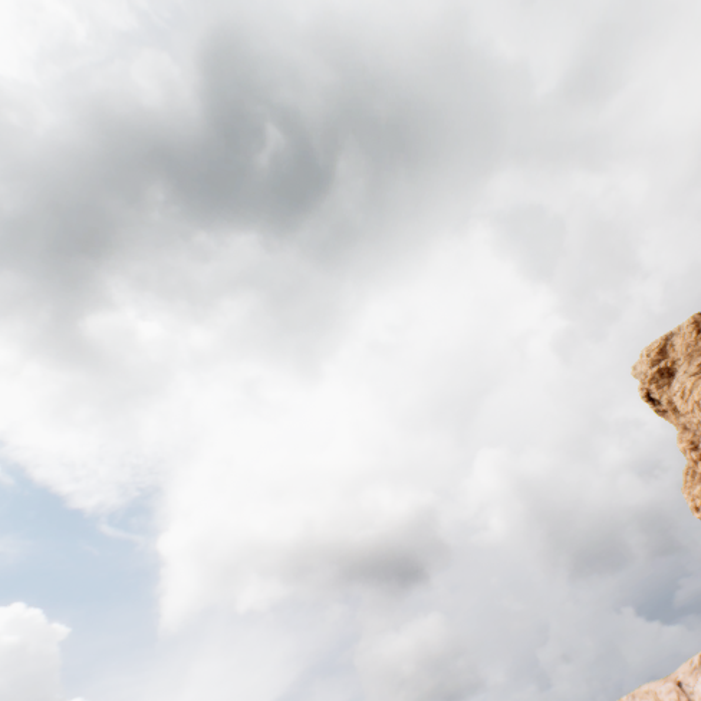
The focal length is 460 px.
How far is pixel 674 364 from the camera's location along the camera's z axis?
3282 centimetres

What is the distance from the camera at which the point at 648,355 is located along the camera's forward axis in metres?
34.8

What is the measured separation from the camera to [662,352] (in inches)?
1334

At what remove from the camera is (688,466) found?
27269 mm
